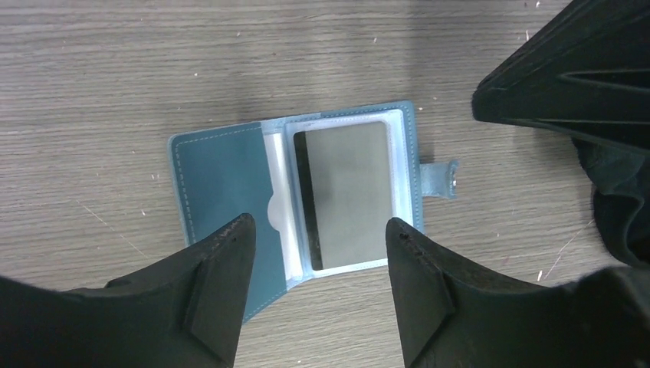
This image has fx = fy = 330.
Does the extended centerline of the gripper come within 3 cm of the card holder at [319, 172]? Answer yes or no.

Yes.

Can you tell how far the card holder is from the camera? (in centimetres) Use a full sentence.

The z-distance from the camera to the card holder is 19.2 cm.

